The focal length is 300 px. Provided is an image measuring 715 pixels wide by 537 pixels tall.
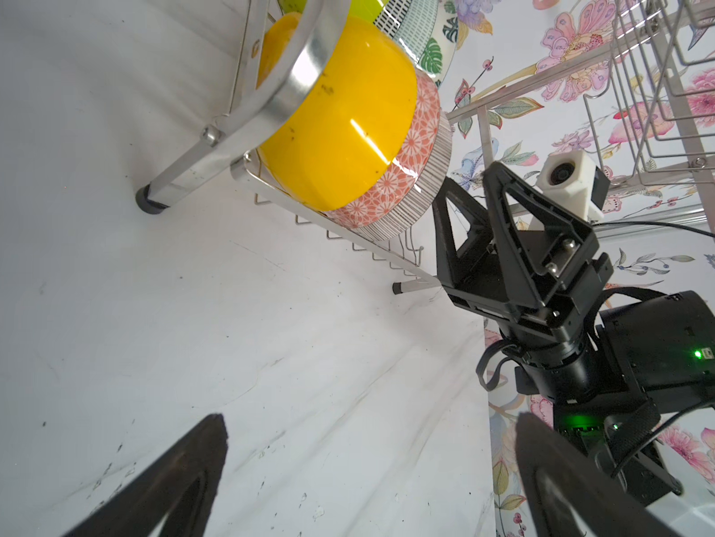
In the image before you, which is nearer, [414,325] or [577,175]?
[577,175]

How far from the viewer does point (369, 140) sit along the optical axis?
159 mm

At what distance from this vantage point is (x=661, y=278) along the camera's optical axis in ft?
2.235

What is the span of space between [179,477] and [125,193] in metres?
0.166

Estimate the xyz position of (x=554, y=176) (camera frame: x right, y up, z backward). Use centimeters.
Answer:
(16.4, 7.2, -24.1)

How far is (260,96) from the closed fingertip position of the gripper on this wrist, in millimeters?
124

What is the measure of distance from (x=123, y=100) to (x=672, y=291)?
1002 mm

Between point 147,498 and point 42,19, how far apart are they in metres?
0.227

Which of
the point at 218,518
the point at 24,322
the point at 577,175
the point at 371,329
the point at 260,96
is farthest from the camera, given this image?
the point at 371,329

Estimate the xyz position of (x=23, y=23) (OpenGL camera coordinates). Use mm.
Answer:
(-168, 115, -157)

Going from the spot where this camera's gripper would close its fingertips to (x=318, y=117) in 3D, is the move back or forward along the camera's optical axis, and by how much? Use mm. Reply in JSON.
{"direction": "forward", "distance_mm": 55}

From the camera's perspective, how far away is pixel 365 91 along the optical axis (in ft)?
0.494

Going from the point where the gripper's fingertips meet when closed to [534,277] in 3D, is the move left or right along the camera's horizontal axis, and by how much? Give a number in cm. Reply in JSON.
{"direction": "right", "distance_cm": 10.4}

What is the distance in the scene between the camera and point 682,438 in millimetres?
574

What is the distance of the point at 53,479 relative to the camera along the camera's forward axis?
0.476ft

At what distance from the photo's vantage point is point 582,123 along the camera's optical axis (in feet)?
1.821

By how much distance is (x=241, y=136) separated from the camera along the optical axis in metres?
0.133

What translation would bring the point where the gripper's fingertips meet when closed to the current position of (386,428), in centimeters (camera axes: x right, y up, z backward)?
(3.2, -13.0, -26.9)

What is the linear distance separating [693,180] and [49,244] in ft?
1.574

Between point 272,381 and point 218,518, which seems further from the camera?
point 272,381

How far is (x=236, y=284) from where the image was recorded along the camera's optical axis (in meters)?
0.231

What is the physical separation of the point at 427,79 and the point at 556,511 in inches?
7.97

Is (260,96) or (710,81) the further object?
(710,81)

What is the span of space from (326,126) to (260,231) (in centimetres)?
12.8

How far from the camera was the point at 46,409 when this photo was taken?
0.479 ft

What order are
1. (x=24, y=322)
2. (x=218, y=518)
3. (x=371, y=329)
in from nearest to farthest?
(x=24, y=322) < (x=218, y=518) < (x=371, y=329)

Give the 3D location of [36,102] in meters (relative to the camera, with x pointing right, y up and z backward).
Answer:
(-0.160, 0.078, -0.157)
